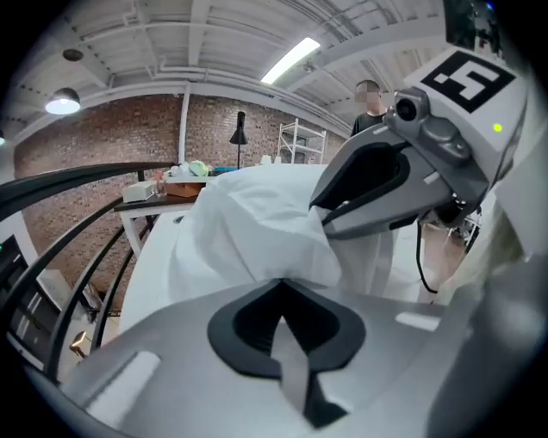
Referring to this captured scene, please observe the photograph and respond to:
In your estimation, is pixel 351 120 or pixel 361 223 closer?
pixel 361 223

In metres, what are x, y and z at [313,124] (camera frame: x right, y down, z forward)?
(1.132, -2.769, 3.196)

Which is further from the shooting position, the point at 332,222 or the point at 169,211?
the point at 169,211

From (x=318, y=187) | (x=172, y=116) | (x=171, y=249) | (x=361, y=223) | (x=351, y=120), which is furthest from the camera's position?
(x=351, y=120)

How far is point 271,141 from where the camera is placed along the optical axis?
112.61 inches

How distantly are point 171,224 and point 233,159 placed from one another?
2.69 meters

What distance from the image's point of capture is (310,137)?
304.4cm

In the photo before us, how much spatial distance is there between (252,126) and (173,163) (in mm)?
1817

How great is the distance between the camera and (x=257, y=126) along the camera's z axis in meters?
2.57

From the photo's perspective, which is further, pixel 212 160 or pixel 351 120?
pixel 351 120

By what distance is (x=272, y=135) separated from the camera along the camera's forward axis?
2813 mm

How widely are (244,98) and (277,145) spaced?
1336mm

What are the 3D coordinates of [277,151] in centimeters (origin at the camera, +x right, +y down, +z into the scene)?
(8.9, -164.8, 296.8)

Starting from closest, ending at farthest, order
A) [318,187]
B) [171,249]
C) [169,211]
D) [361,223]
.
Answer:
[361,223] < [318,187] < [171,249] < [169,211]

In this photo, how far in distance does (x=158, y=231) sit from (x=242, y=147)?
9.341 ft

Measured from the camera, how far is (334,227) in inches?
3.62

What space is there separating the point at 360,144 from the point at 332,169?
35 millimetres

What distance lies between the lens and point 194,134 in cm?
205.7

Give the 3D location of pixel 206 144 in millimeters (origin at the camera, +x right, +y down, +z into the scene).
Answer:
(-1370, -1485, 2246)

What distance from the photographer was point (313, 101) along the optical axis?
276.1 centimetres

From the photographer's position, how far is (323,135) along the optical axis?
8.983ft

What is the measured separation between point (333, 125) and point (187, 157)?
4275 mm

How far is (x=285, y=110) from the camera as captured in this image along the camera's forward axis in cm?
265.7
